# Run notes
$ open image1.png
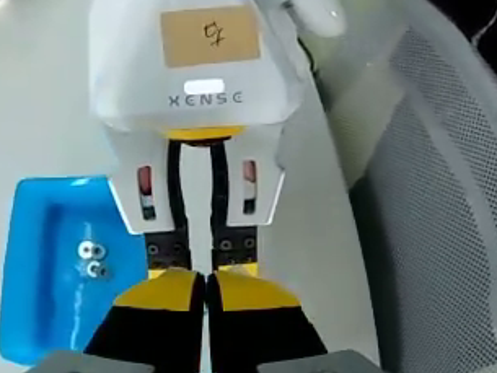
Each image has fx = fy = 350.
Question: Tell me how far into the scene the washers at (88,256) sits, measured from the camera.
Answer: 29 cm

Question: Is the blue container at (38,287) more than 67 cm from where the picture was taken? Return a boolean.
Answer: false

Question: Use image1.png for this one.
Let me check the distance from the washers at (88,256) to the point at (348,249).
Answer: 24 cm

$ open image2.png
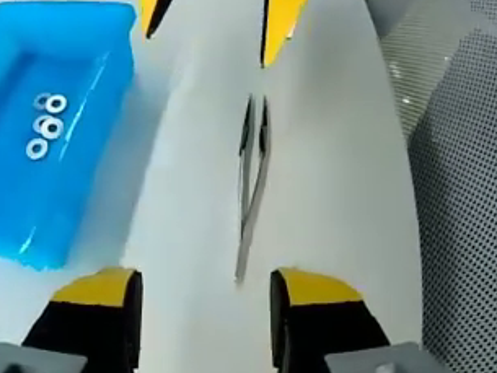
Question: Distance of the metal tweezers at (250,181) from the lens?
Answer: 20 cm

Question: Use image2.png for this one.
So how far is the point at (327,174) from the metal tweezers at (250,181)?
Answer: 5 cm

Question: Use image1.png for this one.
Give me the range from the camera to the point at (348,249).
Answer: 32 cm

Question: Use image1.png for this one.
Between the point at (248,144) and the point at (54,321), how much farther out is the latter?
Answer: 10 cm

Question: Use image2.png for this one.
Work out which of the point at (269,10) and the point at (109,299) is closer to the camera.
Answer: the point at (109,299)

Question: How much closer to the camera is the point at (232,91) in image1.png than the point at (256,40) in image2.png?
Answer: 17 cm

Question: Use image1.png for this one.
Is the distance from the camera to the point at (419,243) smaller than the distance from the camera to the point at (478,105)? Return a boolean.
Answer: false

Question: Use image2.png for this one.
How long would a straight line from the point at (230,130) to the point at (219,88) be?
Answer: 4 cm

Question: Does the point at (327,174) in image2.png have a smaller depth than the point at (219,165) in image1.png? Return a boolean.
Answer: false

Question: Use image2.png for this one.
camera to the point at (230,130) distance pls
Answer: 22 cm

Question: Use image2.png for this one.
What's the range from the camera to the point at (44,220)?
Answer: 13 cm

